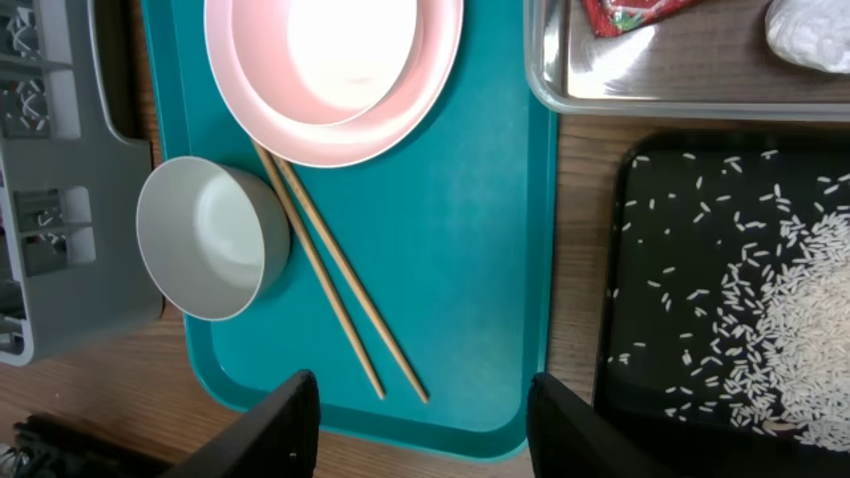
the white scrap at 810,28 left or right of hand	right
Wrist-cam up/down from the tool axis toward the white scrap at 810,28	up
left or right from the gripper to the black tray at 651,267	right
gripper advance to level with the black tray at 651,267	15.4 cm
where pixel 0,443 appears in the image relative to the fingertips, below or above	below
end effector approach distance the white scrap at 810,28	14.0 cm
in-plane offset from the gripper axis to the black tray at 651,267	right by 13.6 cm / down by 5.1 cm
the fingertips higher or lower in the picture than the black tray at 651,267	lower
